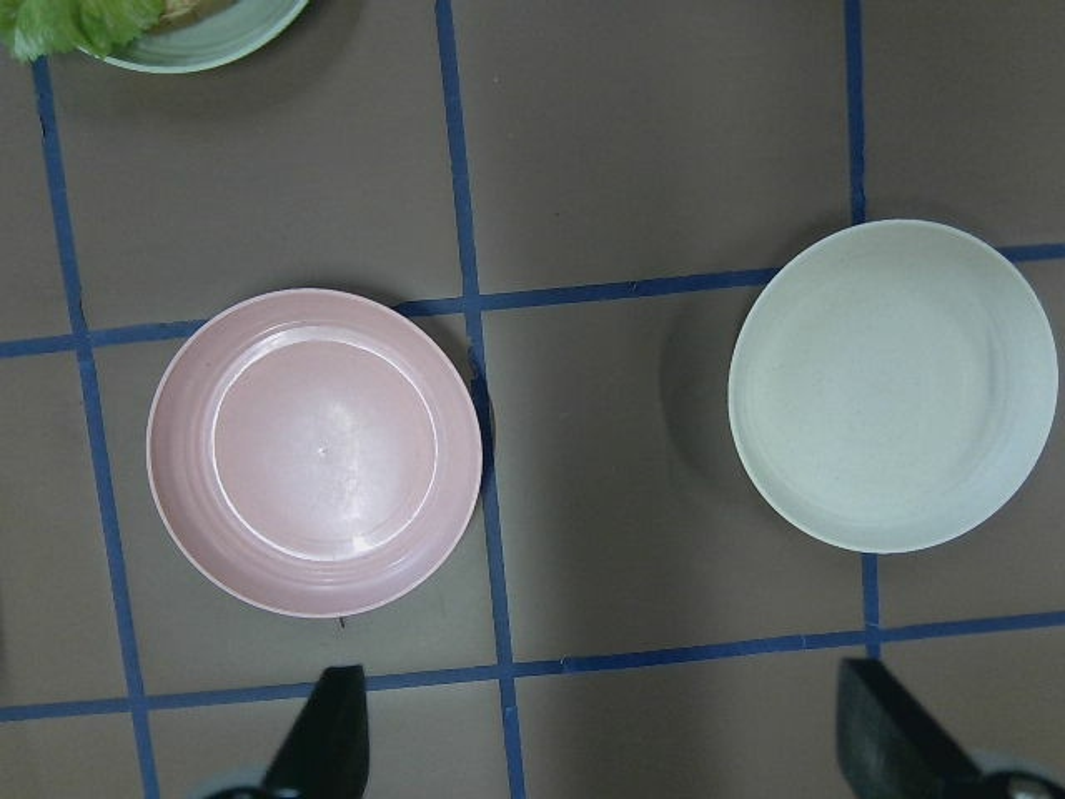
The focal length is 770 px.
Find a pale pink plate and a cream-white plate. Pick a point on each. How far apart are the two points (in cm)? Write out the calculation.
Pale pink plate: at (317, 433), depth ≈ 48.8 cm
Cream-white plate: at (892, 378), depth ≈ 48.4 cm
Difference in the image plane ≈ 36.4 cm
Depth difference = 48.8 - 48.4 = 0.4 cm
Straight-line distance = √(difference in the image plane² + depth difference²) = √(36.4² + 0.4²) = 36.4 cm
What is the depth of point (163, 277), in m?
0.477
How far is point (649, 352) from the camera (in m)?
0.486
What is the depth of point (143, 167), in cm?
46.8
